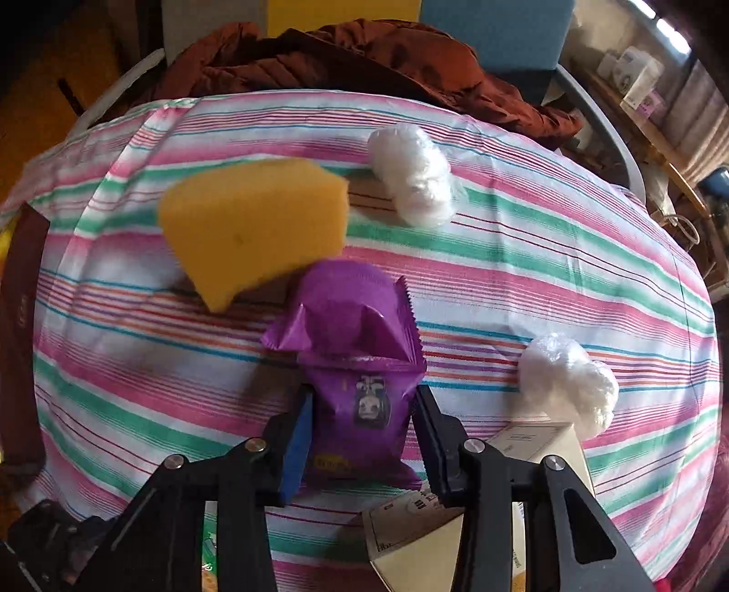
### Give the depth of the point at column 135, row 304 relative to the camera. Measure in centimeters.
13.5

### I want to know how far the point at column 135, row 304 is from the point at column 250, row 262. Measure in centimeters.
9.8

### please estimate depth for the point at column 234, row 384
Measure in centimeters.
13.0

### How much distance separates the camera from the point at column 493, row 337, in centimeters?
14.7

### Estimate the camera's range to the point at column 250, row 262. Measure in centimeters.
11.5

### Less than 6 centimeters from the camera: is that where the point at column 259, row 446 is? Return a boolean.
false

